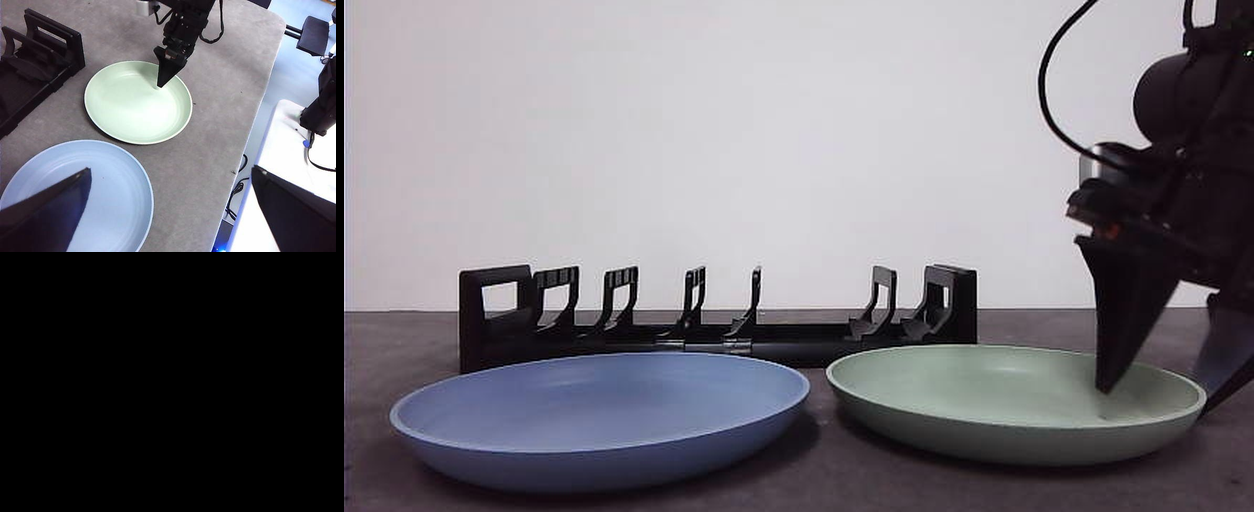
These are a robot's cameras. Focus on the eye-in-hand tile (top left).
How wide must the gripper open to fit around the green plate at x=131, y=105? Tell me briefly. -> About 20.0 cm, judging by the image.
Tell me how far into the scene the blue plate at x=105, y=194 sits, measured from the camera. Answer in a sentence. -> The blue plate at x=105, y=194 sits about 9.6 cm away.
